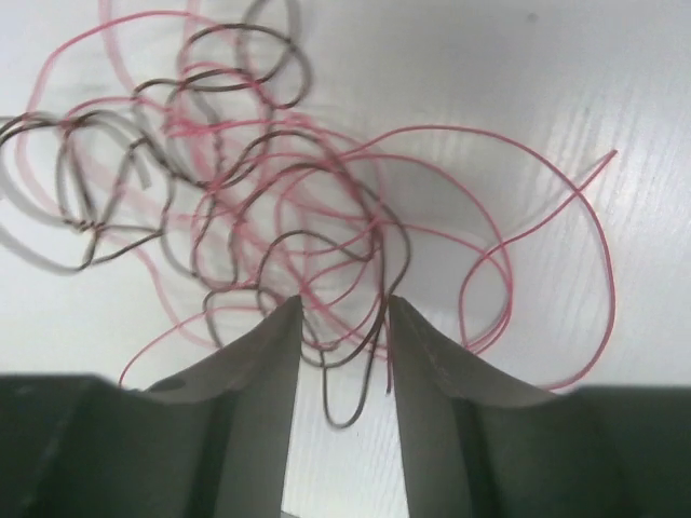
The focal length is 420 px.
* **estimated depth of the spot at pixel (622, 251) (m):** 0.164
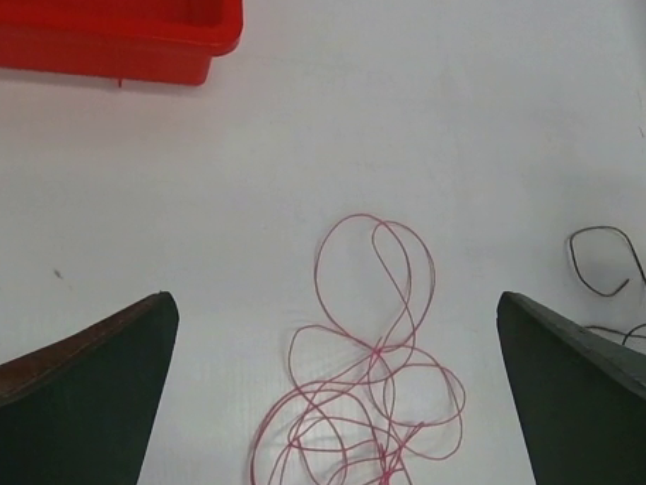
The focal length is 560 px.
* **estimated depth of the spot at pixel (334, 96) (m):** 0.446
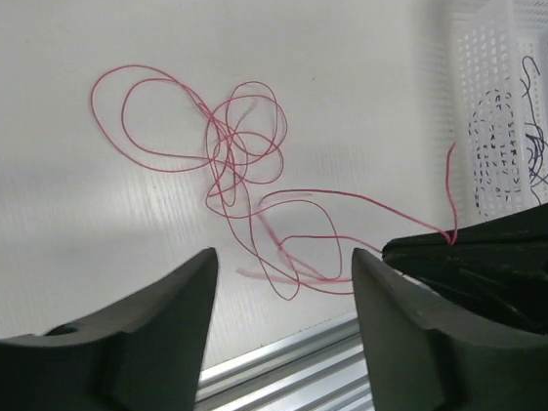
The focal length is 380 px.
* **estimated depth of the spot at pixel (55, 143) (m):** 0.310
